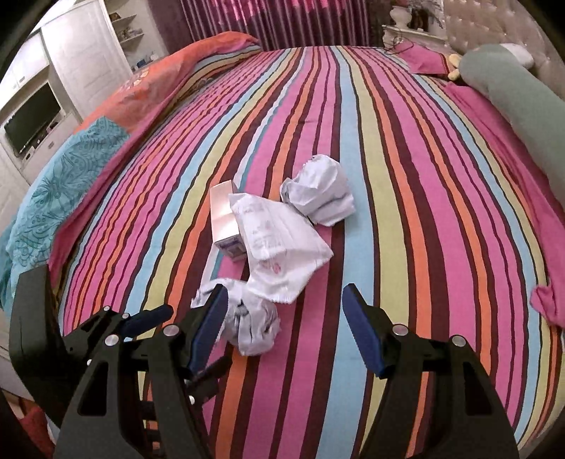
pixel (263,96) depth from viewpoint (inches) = 18.9
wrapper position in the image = (279,247)
